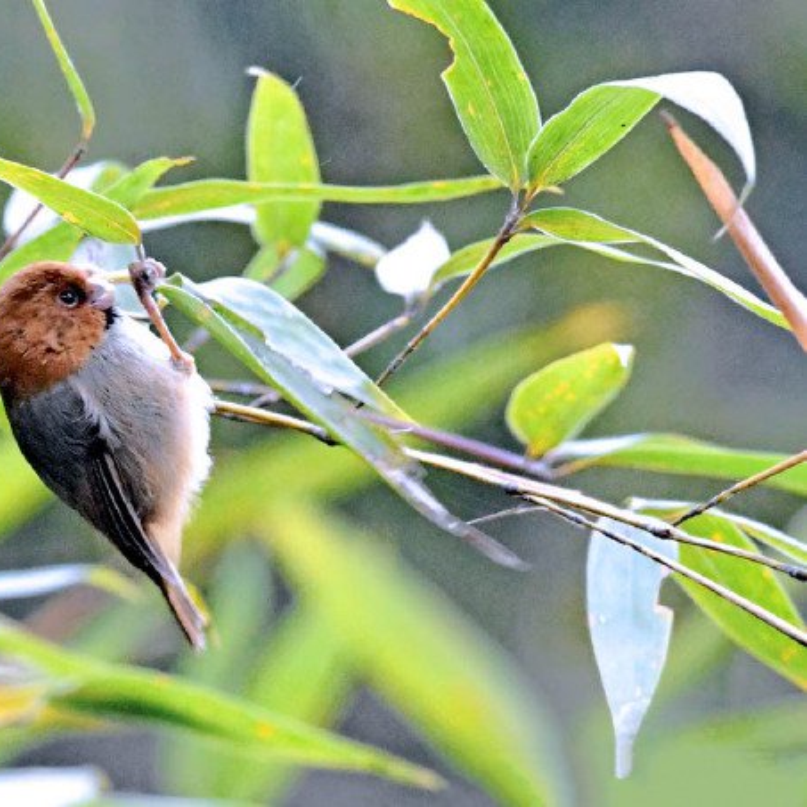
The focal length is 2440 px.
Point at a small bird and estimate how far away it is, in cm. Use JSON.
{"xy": [105, 415], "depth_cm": 57.2}
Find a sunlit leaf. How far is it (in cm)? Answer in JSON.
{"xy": [294, 191], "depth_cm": 50.0}
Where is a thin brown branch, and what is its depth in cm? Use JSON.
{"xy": [460, 291], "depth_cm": 46.0}
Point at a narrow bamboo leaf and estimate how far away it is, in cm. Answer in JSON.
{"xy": [166, 702], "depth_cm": 62.3}
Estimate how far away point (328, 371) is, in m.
0.43
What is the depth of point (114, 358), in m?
0.58
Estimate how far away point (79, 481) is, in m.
0.56
